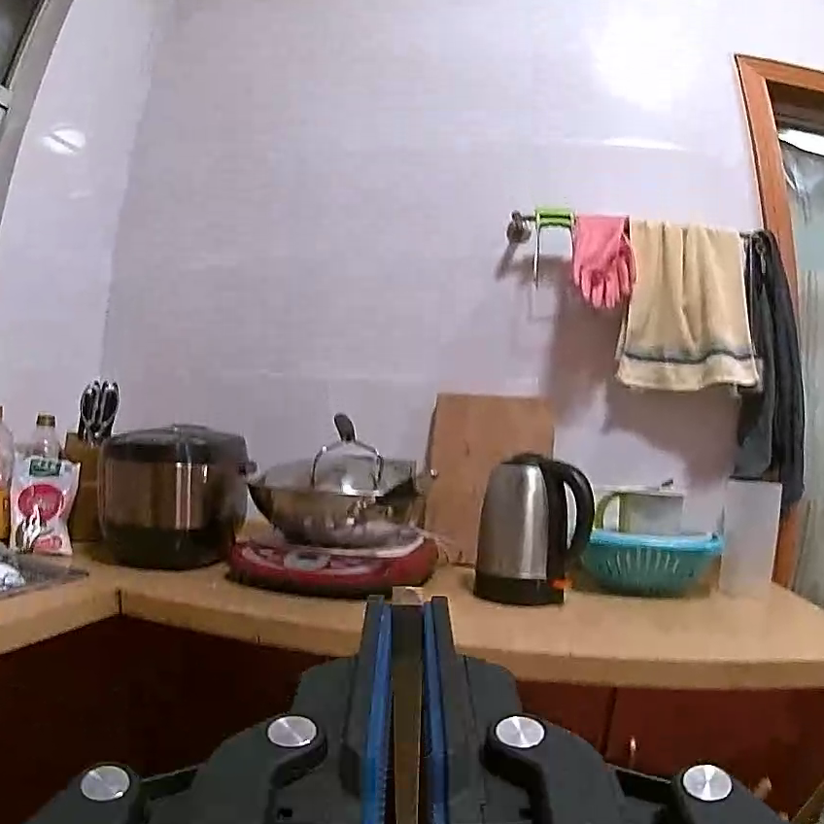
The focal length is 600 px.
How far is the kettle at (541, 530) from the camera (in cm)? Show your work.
Actual span: about 17.4 cm
Endpoints: (480, 522), (589, 538)
Span in pixels = sqrt((589 - 480)^2 + (538 - 522)^2) = 110 px
Distance from the camera = focal length * actual span / span in pixels = 600 * 17.4 / 110 = 94.9 cm
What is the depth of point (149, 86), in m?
1.474
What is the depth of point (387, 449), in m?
1.319
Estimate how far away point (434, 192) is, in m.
1.291
